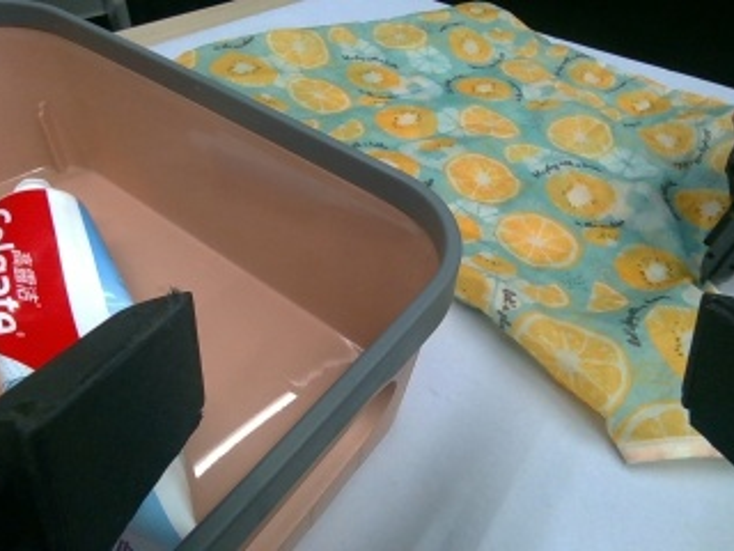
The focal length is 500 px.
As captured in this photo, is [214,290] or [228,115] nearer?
[228,115]

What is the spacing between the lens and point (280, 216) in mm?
206

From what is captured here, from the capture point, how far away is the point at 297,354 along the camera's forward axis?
0.698 feet

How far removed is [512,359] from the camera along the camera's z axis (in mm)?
218

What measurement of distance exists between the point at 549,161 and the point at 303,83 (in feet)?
0.616

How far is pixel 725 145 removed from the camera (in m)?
0.332

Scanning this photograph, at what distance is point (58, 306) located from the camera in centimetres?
17.9

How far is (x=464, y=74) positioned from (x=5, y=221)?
33.1 centimetres

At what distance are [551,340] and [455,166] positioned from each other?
148 millimetres

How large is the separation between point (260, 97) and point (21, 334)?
239 mm

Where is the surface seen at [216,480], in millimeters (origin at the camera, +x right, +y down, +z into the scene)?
(-52, 71, 175)

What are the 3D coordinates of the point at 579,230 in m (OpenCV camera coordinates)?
(0.122, -0.026, 0.279)

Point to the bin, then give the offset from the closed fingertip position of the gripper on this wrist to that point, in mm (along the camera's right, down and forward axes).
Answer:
(416,230), offset (-1, -21, 47)

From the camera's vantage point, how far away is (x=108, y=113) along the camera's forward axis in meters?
0.247

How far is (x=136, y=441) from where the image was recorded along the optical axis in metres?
0.070

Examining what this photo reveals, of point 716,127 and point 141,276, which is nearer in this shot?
point 141,276

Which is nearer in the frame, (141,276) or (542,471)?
(542,471)

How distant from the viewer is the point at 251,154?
0.651 ft
